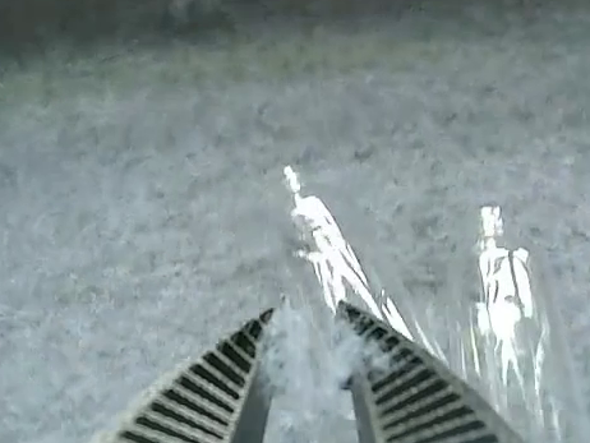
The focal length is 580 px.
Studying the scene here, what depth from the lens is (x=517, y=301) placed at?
0.240 metres

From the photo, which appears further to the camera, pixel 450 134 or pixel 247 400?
pixel 450 134

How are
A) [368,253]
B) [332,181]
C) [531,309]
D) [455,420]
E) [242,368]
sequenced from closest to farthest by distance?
[455,420] < [242,368] < [531,309] < [368,253] < [332,181]

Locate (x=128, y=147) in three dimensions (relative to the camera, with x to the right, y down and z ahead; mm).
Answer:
(-88, -39, 312)

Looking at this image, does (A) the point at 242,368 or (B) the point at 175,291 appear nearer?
(A) the point at 242,368

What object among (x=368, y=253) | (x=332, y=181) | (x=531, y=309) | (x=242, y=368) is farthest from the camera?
(x=332, y=181)

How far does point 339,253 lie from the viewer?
0.856 feet

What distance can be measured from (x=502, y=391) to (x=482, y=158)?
123mm

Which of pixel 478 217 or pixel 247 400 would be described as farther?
pixel 478 217

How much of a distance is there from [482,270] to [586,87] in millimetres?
146

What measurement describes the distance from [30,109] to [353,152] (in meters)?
0.186

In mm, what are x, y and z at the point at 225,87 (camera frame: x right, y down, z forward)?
(-40, -78, 339)

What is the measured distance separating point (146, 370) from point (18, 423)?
1.93 inches

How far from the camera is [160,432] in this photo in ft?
0.300

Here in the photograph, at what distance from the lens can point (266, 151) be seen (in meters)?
0.305

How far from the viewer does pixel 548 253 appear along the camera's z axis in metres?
0.254

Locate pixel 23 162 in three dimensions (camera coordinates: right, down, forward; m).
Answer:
(-0.141, -0.031, 0.309)

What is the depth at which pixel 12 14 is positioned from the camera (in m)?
0.398

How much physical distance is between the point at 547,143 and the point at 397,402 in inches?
9.48

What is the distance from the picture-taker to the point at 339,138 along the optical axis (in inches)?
12.08

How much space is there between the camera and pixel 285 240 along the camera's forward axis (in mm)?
267

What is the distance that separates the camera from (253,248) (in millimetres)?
266

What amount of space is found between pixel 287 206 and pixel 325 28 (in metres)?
0.148
